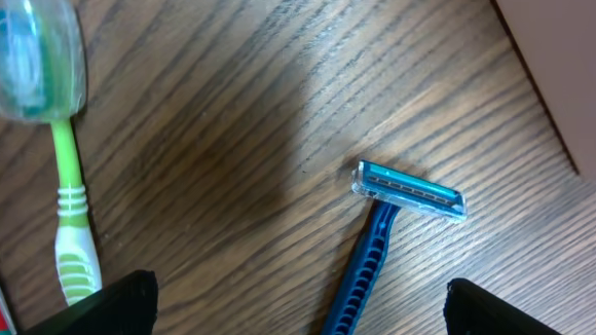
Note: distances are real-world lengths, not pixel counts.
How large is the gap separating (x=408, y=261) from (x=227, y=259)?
0.077m

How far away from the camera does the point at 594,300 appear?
15.8 centimetres

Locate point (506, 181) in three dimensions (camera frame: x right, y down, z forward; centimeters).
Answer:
(8.7, 0.6, 13.7)

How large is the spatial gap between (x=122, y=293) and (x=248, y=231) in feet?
0.193

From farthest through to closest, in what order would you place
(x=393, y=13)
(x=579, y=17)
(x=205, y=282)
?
(x=205, y=282), (x=393, y=13), (x=579, y=17)

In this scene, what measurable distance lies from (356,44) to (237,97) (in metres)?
0.046

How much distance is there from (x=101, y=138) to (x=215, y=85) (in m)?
0.045

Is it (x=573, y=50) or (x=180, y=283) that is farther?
(x=180, y=283)

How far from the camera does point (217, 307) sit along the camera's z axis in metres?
0.140

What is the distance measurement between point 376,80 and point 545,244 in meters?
0.108

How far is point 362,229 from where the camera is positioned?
0.448 ft

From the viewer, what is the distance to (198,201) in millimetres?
127

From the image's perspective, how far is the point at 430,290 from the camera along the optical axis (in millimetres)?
147

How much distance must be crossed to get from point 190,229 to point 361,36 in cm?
9.6

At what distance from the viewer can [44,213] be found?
0.402 feet

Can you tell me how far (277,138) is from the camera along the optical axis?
124 mm

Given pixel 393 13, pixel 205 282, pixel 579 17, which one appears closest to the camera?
pixel 579 17

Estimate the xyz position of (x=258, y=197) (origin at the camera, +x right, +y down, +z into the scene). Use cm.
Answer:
(-1.5, 1.2, 12.9)

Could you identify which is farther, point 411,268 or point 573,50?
point 411,268

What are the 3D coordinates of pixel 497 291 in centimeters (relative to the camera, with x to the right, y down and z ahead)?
(9.2, 5.7, 15.1)

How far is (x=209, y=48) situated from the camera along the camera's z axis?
11.4 centimetres

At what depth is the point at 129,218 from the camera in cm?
12.6
